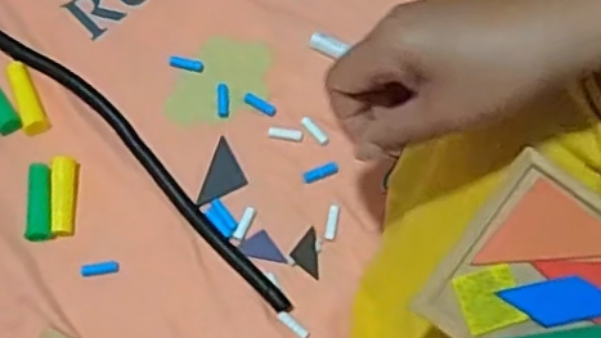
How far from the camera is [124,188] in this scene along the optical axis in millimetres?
565

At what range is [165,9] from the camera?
2.036ft

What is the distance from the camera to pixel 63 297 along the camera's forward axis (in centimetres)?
53.2

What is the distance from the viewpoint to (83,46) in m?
0.597

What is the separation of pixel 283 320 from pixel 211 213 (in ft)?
0.305

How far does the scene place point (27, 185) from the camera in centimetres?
55.8

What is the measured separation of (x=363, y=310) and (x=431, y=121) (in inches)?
7.77

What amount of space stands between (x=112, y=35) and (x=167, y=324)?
0.236 metres

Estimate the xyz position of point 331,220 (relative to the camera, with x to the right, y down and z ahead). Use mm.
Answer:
(21, 38, 573)

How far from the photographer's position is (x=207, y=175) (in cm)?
57.8

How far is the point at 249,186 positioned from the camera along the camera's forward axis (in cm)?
57.8

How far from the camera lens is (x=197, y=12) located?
621mm

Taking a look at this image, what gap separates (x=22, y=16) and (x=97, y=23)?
5.9 centimetres

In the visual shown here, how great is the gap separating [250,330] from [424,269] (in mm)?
128

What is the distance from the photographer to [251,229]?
1.850ft

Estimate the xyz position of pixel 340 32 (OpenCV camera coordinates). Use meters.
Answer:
(0.030, -0.109, 0.628)

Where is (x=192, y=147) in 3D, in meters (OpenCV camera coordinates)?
(-0.083, -0.017, 0.583)
